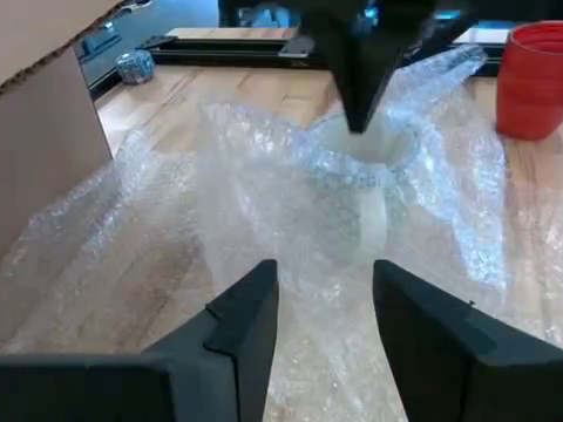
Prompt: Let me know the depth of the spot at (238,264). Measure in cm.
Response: Approx. 34.9 cm

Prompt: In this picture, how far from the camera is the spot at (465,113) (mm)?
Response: Approx. 476 mm

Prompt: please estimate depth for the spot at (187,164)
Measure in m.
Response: Approx. 0.476 m

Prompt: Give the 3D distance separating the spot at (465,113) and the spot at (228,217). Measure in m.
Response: Approx. 0.328 m

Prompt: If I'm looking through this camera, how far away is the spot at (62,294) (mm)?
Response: Approx. 353 mm

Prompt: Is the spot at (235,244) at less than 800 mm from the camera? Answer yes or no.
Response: Yes

